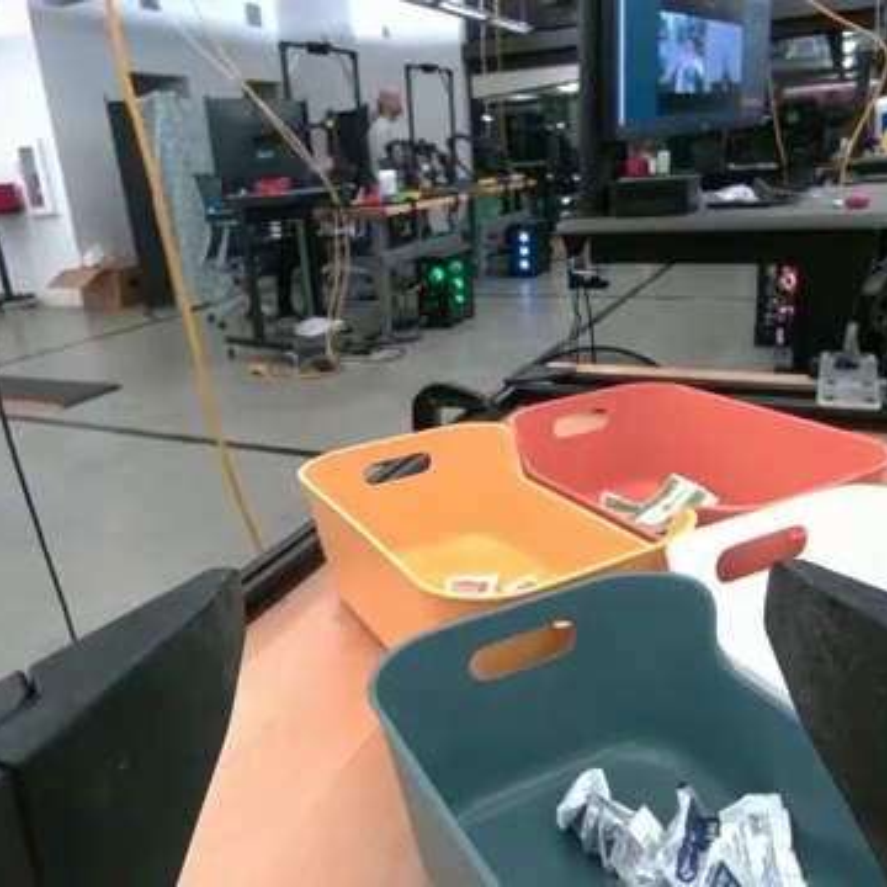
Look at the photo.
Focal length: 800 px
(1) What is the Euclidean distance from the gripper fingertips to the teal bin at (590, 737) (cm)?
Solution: 25.8 cm
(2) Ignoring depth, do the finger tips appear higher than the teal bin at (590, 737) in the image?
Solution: yes
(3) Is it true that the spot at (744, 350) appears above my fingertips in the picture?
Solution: yes
